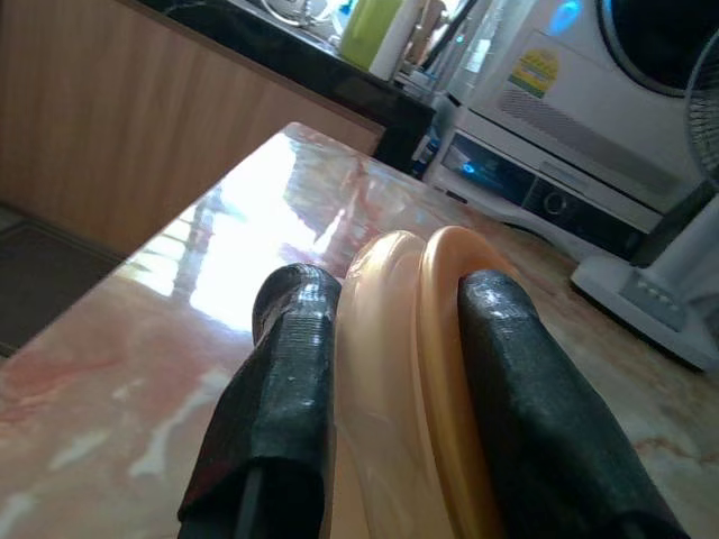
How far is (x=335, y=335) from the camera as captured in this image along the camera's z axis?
0.241 feet

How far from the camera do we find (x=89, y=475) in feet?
0.55

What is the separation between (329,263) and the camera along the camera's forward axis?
39.6cm

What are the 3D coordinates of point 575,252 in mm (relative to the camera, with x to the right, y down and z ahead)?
(456, -32, 993)

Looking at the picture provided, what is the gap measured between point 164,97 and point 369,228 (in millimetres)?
812

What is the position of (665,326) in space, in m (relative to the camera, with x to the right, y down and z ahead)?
(0.427, 0.085, 0.648)

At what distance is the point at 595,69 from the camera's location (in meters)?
0.83

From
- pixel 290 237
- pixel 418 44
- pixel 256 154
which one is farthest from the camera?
pixel 418 44

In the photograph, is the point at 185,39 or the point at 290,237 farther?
the point at 185,39

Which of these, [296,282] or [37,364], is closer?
[296,282]

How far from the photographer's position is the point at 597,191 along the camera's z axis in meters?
0.96

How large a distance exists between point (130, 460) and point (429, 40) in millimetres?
998

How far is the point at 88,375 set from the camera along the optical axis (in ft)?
0.67

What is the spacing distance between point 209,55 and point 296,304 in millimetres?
1105

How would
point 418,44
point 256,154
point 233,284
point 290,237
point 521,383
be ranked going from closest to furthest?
point 521,383 → point 233,284 → point 290,237 → point 256,154 → point 418,44

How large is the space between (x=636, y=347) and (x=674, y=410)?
0.499 feet

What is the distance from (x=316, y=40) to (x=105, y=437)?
1045 millimetres

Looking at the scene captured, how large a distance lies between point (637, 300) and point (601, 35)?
47.7cm

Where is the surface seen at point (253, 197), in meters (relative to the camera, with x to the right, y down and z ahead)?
(-0.109, -0.067, 0.437)

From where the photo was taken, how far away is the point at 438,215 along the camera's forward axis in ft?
2.21

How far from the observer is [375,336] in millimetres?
74

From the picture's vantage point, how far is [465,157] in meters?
0.94

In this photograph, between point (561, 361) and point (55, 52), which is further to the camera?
point (55, 52)
